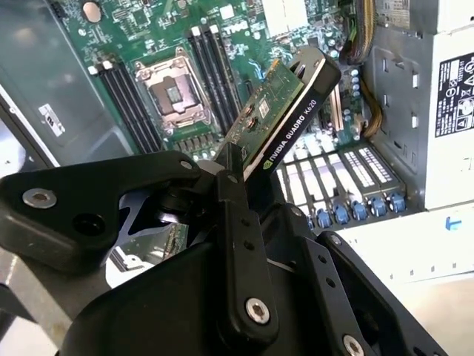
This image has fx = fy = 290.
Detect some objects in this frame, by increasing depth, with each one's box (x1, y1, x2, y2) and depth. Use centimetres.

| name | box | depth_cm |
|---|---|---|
| metal computer case | [364, 0, 474, 210] | 26.6 |
| black cable bundle | [340, 0, 376, 65] | 27.1 |
| metal computer case | [0, 0, 133, 166] | 28.8 |
| black memory slot | [188, 34, 230, 135] | 34.2 |
| black memory slot | [204, 29, 242, 120] | 35.5 |
| green motherboard | [50, 0, 362, 160] | 36.2 |
| black memory slot | [201, 35, 237, 125] | 36.6 |
| silver cpu socket | [136, 49, 212, 134] | 37.2 |
| black memory slot | [99, 70, 152, 154] | 37.3 |
| black memory slot | [116, 63, 161, 152] | 38.4 |

